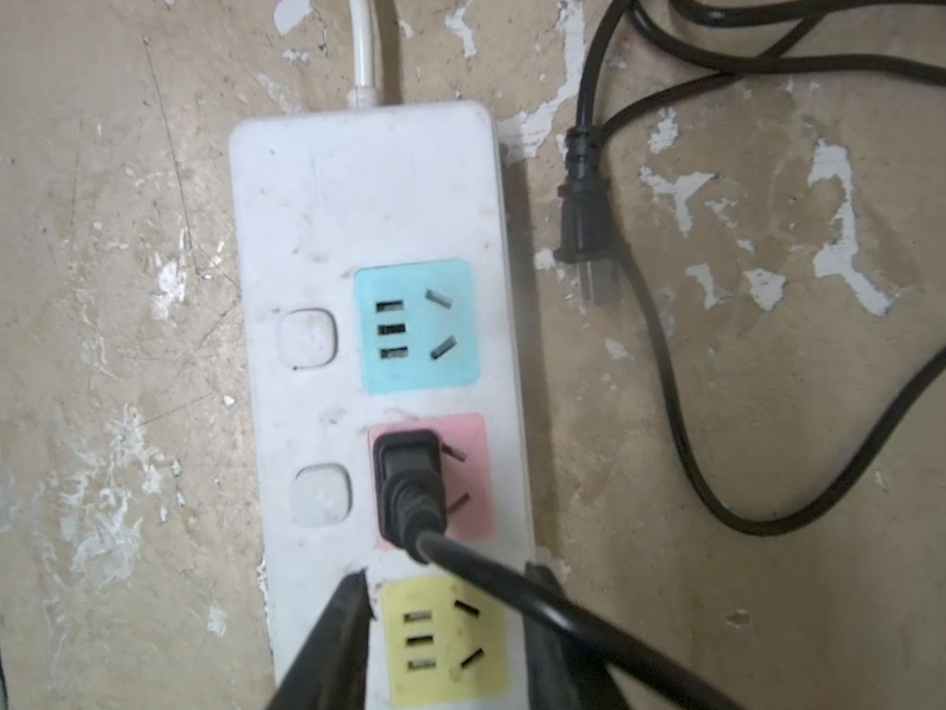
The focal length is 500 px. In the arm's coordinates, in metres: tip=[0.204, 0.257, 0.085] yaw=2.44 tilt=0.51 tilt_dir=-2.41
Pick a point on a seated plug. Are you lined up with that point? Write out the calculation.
Seated plug: pixel (404, 483)
Going straight down, the gripper lands at: (432, 513)
Gap right in the picture ≈ -0.008 m
Gap up in the picture ≈ 0.014 m
Picture right, in the arm's axes = (cos(yaw), sin(yaw)) = (cos(2.44), sin(2.44)) = (-0.764, 0.645)
Picture up, in the arm's axes = (-sin(yaw), cos(yaw)) = (-0.645, -0.764)
Move = gap right × picture right + gap up × picture up = -0.008 × (-0.764, 0.645) + 0.014 × (-0.645, -0.764) = (-0.003, -0.016) m
Goal = tip + move = (0.204, 0.257) + (-0.003, -0.016) = (0.201, 0.241) m
Distance to move = √((-0.003)² + (-0.016)²) = 0.016 m
Lined up (within 0.02 m)? 0.016 < 0.02, so yes
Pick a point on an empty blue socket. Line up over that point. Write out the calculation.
Empty blue socket: pixel (415, 324)
Going straight down, the gripper lands at: (432, 513)
Gap right in the picture ≈ -0.005 m
Gap up in the picture ≈ 0.051 m
Picture right, in the arm's axes = (cos(yaw), sin(yaw)) = (cos(2.44), sin(2.44)) = (-0.764, 0.645)
Picture up, in the arm's axes = (-sin(yaw), cos(yaw)) = (-0.645, -0.764)
Move = gap right × picture right + gap up × picture up = -0.005 × (-0.764, 0.645) + 0.051 × (-0.645, -0.764) = (-0.029, -0.042) m
Goal = tip + move = (0.204, 0.257) + (-0.029, -0.042) = (0.175, 0.215) m
Distance to move = √((-0.029)² + (-0.042)²) = 0.051 m
Lined up before the move (within 0.02 m)? 0.051 ≥ 0.02, so no
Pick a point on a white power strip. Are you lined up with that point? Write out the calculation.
White power strip: pixel (365, 181)
Going straight down, the gripper lands at: (432, 513)
Gap right in the picture ≈ -0.020 m
Gap up in the picture ≈ 0.089 m
Picture right, in the arm's axes = (cos(yaw), sin(yaw)) = (cos(2.44), sin(2.44)) = (-0.764, 0.645)
Picture up, in the arm's axes = (-sin(yaw), cos(yaw)) = (-0.645, -0.764)
Move = gap right × picture right + gap up × picture up = -0.020 × (-0.764, 0.645) + 0.089 × (-0.645, -0.764) = (-0.042, -0.081) m
Goal = tip + move = (0.204, 0.257) + (-0.042, -0.081) = (0.162, 0.176) m
Distance to move = √((-0.042)² + (-0.081)²) = 0.091 m
Lined up (within 0.02 m)? 0.091 ≥ 0.02, so no
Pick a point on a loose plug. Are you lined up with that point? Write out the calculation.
Loose plug: pixel (585, 220)
Going straight down, the gripper lands at: (432, 513)
Gap right in the picture ≈ 0.047 m
Gap up in the picture ≈ 0.081 m
Picture right, in the arm's axes = (cos(yaw), sin(yaw)) = (cos(2.44), sin(2.44)) = (-0.764, 0.645)
Picture up, in the arm's axes = (-sin(yaw), cos(yaw)) = (-0.645, -0.764)
Move = gap right × picture right + gap up × picture up = 0.047 × (-0.764, 0.645) + 0.081 × (-0.645, -0.764) = (-0.088, -0.032) m
Goal = tip + move = (0.204, 0.257) + (-0.088, -0.032) = (0.116, 0.225) m
Distance to move = √((-0.088)² + (-0.032)²) = 0.094 m
Lined up (within 0.02 m)? 0.094 ≥ 0.02, so no
